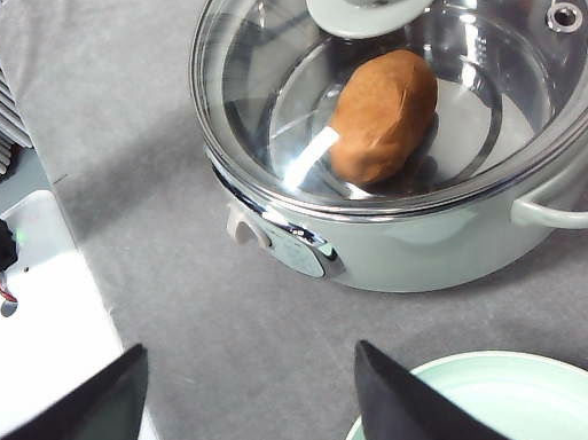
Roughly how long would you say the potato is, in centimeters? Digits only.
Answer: 8.9
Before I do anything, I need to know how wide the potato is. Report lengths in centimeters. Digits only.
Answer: 6.0
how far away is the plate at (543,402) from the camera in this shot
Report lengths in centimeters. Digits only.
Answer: 30.8
